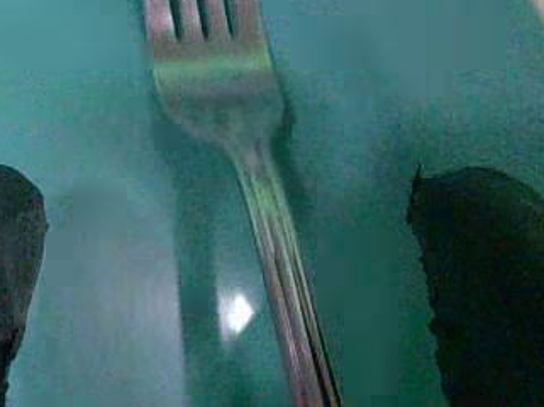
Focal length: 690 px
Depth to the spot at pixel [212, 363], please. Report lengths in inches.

roughly 4.4 in

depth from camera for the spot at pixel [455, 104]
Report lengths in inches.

roughly 5.0 in

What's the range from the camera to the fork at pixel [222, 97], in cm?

roughly 12.7 cm

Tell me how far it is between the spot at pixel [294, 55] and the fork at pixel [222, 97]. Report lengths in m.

roughly 0.016 m

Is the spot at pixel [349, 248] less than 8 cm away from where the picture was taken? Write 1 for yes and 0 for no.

0

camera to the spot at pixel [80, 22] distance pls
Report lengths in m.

roughly 0.128 m

